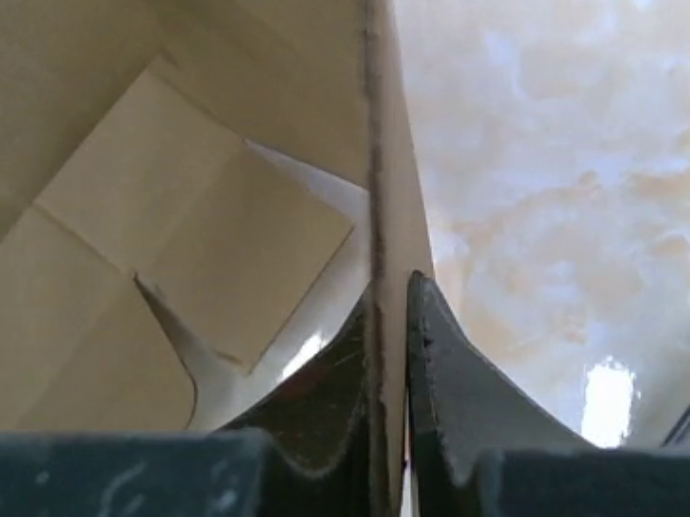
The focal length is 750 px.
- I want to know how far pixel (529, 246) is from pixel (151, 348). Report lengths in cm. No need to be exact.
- 13 cm
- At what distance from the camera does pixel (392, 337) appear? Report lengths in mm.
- 112 mm
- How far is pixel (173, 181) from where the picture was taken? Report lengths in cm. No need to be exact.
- 26 cm
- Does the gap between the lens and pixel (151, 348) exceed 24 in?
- no
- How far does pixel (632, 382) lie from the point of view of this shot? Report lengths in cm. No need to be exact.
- 24 cm
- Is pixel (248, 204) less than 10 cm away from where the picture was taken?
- no
